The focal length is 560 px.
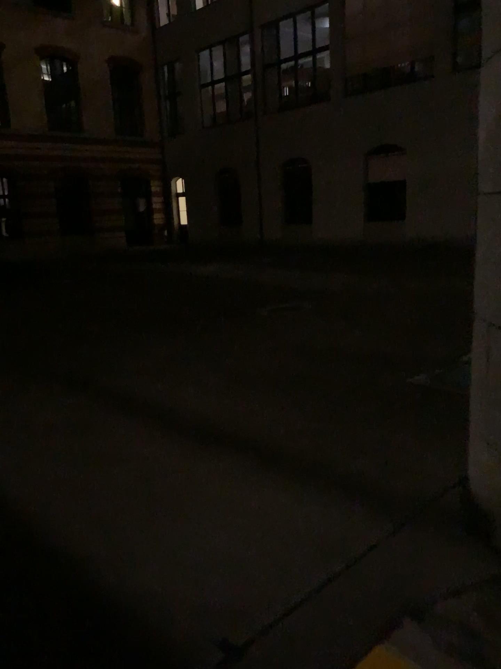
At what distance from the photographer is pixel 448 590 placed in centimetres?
208

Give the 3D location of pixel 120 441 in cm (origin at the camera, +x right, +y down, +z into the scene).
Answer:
(-88, 78, 377)

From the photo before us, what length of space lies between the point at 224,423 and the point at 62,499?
1.29m

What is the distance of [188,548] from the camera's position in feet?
8.05

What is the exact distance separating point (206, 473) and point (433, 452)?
1.32 metres

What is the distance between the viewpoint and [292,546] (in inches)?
95.4

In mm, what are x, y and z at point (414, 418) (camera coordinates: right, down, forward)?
(1116, 612, 3744)

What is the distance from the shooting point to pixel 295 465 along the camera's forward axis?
322 centimetres

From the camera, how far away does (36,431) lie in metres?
4.08

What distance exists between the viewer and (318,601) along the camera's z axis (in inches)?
81.5

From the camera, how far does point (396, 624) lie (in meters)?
1.93

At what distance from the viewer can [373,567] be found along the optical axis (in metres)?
2.24

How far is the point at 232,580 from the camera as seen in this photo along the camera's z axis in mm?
2221

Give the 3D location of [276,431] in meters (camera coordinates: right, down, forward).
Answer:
(0.18, 0.70, 3.76)
